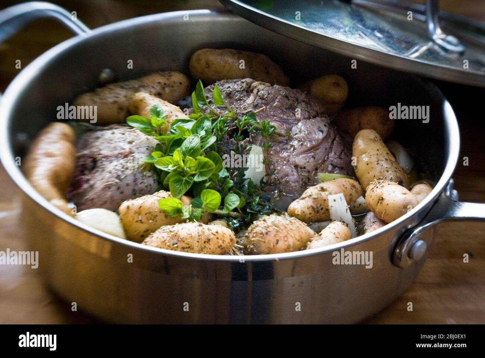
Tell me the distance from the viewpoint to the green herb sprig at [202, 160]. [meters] about 0.416 meters
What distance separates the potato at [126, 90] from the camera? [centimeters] about 50.2 centimeters
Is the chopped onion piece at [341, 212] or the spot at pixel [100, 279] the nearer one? the spot at pixel [100, 279]
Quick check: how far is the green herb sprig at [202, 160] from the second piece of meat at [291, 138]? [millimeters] about 74 millimeters
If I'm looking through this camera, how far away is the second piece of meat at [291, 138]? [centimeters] about 46.4 centimeters
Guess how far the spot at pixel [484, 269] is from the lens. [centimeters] about 44.2 centimeters
